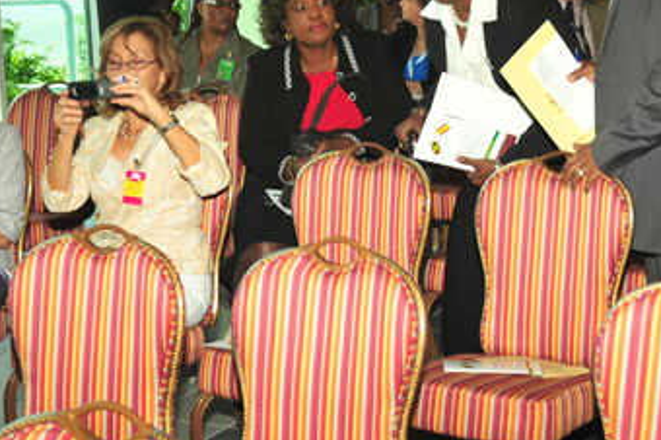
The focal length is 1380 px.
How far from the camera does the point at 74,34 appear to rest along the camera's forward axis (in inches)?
387

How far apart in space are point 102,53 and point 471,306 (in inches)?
52.7

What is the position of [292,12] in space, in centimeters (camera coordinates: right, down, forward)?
(-12, -69, 462)

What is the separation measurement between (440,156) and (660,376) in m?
1.69

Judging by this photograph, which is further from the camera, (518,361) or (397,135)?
(397,135)

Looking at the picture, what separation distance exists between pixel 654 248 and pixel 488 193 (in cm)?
52

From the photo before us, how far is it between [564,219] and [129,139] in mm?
1293

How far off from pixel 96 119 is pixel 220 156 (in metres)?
0.44

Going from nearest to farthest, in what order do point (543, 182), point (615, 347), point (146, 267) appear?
point (615, 347) → point (146, 267) → point (543, 182)

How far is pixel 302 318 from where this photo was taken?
283cm

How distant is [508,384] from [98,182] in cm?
135

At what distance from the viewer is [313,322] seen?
282 cm

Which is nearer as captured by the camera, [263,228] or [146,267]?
[146,267]

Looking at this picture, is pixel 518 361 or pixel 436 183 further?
pixel 436 183

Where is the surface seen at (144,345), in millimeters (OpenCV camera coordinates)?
(-404, 274, 3066)

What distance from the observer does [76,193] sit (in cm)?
406

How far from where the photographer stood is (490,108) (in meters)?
4.09

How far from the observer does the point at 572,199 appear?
142 inches

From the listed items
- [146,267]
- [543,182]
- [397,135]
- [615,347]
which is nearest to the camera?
[615,347]

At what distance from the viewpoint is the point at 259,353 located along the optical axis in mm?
2869

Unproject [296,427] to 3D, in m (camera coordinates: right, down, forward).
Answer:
(-0.07, 0.42, 2.84)

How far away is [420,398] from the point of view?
353 centimetres

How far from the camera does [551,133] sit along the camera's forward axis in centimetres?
372
